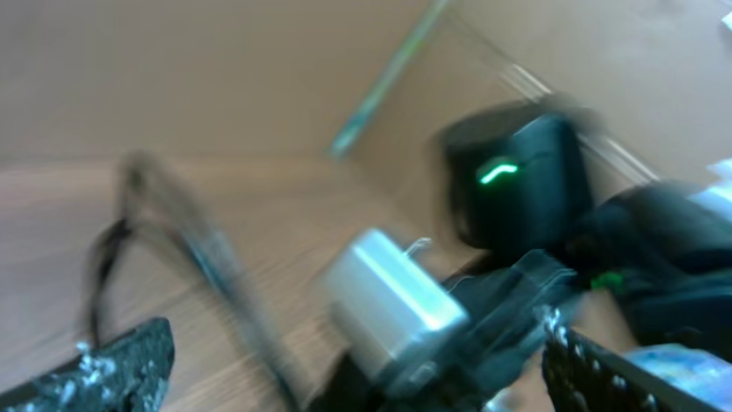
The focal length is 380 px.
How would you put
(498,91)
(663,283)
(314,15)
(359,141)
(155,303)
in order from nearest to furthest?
(663,283) → (155,303) → (314,15) → (498,91) → (359,141)

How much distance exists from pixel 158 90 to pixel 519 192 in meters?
0.566

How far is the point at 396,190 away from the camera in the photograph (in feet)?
3.379

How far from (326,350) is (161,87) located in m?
0.456

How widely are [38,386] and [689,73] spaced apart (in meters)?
0.930

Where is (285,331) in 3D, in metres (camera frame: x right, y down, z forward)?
(-0.113, 0.176, 0.532)

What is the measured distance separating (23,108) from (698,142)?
3.439ft

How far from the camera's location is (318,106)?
0.851 meters

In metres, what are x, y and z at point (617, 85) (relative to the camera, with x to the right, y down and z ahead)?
(0.495, -0.237, 0.739)

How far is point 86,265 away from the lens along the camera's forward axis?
1.439 feet

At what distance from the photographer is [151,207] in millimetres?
554

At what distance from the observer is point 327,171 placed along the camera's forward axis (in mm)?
944

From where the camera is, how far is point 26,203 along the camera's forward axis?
45.2 cm

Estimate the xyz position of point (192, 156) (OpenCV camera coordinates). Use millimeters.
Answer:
(-318, -91, 691)

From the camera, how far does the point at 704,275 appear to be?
0.506ft

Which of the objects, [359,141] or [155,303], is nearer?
[155,303]

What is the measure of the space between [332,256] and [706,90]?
738mm

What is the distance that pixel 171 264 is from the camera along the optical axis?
0.504 metres

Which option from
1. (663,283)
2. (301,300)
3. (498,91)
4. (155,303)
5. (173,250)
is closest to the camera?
(663,283)

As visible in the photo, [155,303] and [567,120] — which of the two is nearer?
[567,120]

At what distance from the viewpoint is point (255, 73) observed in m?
0.659

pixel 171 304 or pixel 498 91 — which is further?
pixel 498 91

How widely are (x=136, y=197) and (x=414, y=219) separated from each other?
0.658m
